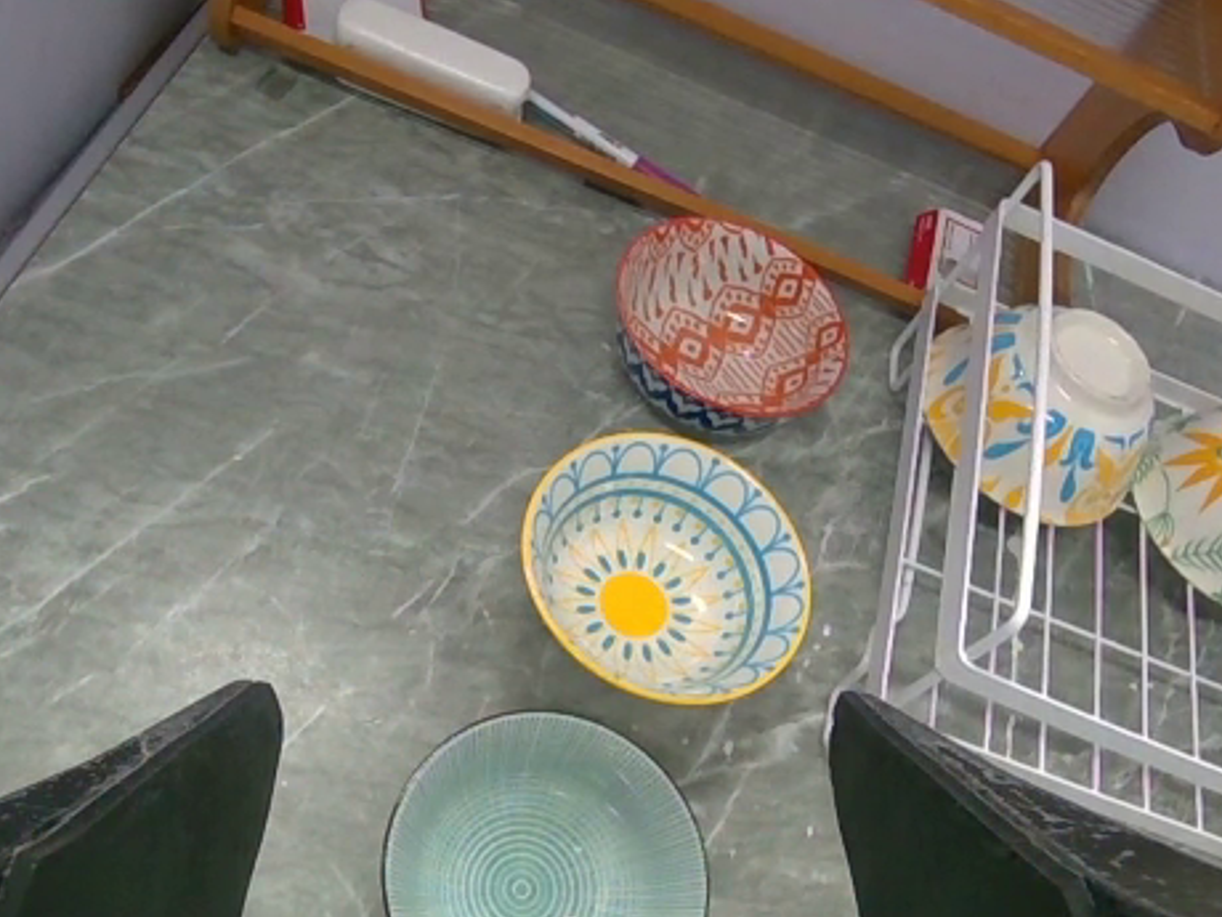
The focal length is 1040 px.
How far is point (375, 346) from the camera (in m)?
0.494
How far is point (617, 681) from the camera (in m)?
0.388
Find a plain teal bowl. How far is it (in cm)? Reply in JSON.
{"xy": [548, 875], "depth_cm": 39.4}
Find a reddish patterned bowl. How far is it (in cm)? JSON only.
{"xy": [731, 314], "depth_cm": 53.8}
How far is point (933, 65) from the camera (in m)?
0.654
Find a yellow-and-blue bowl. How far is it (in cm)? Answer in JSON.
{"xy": [670, 564], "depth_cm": 46.9}
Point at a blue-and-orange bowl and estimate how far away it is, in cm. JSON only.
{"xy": [1045, 415], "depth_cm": 46.6}
